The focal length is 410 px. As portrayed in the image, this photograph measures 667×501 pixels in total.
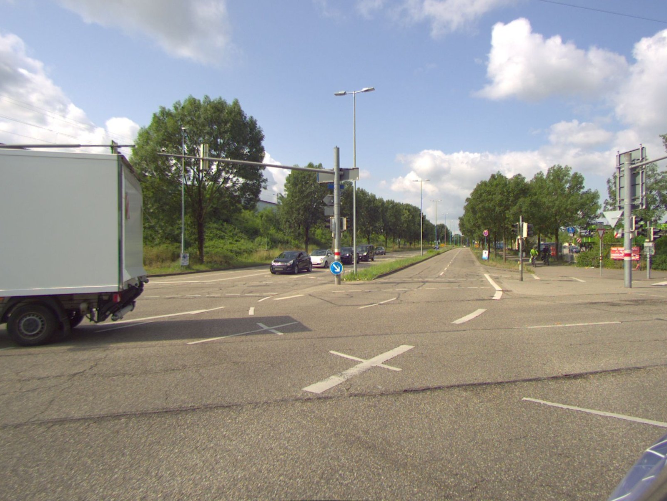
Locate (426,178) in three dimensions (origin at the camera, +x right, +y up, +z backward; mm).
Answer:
(12460, 9275, -55547)

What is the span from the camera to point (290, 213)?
53.4m

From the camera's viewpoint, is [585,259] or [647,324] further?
[585,259]

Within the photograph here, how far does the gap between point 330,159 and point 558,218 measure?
32940 mm

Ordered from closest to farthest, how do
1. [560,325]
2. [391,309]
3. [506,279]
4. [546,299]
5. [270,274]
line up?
[560,325] < [391,309] < [546,299] < [506,279] < [270,274]

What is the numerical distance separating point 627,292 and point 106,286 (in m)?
17.7

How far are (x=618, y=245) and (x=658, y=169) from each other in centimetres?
641

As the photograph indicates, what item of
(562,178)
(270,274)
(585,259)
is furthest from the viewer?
(562,178)

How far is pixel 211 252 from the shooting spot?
38523 millimetres

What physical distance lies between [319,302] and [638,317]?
840 centimetres

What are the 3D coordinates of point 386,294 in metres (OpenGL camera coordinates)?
(1.95, -1.57, -15.45)

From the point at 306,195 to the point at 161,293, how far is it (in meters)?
41.5

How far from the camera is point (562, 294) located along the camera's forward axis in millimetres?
15768

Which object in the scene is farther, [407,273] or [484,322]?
[407,273]

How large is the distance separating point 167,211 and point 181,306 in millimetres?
21079

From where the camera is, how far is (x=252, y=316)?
10512mm

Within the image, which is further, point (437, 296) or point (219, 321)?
point (437, 296)

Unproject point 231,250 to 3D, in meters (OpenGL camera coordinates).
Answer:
(-10.59, 0.00, -42.86)

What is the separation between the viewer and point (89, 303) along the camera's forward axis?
723 cm

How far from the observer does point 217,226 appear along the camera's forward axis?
50297 mm

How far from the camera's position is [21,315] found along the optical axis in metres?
6.59

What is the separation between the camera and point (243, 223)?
57381mm

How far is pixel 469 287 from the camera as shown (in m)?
18.5
